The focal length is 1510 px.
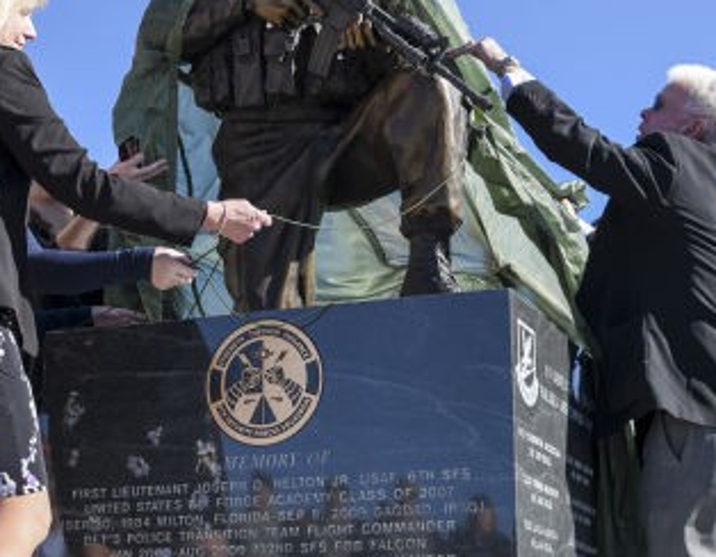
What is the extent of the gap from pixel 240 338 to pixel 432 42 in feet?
3.98

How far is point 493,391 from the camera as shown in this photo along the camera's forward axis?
13.1 ft

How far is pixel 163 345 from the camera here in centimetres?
435

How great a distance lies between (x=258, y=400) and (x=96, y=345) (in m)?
0.59

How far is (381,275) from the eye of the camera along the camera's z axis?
6262 mm

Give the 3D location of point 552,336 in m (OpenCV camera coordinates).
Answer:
(0.57, 0.17, 4.41)

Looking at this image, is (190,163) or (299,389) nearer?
(299,389)

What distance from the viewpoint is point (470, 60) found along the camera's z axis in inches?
217

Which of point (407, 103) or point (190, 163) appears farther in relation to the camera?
point (190, 163)

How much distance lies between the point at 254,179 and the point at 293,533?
5.08ft

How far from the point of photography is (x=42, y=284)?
164 inches

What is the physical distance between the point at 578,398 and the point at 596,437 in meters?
0.20

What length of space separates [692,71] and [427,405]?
5.61 feet

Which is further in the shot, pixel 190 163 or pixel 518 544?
pixel 190 163

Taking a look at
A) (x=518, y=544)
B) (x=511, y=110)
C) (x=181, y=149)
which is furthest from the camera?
(x=181, y=149)

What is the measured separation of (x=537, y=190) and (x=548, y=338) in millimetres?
1196

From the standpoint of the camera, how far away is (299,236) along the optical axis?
509cm

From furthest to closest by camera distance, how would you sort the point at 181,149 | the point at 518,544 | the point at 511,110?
the point at 181,149 > the point at 511,110 > the point at 518,544

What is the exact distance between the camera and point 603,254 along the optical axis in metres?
4.86

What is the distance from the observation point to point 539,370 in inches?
167

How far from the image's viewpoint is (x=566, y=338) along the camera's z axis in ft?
15.0

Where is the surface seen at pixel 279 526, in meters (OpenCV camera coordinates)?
(-0.21, 0.67, 4.06)

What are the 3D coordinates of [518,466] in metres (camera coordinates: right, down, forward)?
(0.42, 0.49, 3.94)
